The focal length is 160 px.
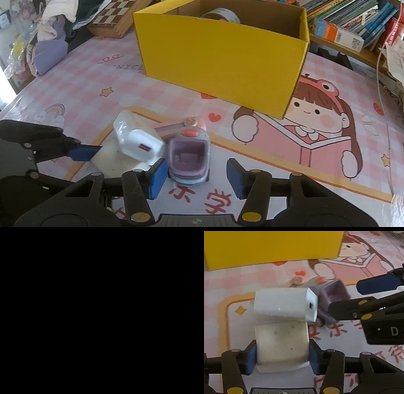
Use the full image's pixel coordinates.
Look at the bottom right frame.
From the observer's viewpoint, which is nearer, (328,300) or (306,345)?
(306,345)

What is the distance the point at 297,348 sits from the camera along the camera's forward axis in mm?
137

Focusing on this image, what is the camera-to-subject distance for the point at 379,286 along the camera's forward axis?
165 millimetres

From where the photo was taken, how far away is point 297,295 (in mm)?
137

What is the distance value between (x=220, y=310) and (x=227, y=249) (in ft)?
0.319

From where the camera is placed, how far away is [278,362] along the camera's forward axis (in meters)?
0.131

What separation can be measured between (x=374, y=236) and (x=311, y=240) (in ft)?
0.930

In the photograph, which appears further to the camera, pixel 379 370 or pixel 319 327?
pixel 319 327

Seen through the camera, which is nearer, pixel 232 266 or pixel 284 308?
pixel 284 308

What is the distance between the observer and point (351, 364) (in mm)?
94

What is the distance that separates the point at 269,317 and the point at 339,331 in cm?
9.5

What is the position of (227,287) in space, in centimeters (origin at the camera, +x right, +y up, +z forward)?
(-11.0, 3.6, 21.6)

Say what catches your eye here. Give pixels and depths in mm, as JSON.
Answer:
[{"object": "smooth white charger", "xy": [285, 304], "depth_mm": 135}]

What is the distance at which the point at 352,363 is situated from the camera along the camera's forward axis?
0.094m

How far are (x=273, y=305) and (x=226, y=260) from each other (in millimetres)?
154

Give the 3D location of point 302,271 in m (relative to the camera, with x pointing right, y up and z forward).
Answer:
(-0.001, 0.066, 0.260)

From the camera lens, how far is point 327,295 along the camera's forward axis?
17.5 centimetres

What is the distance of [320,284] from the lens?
18.1 cm
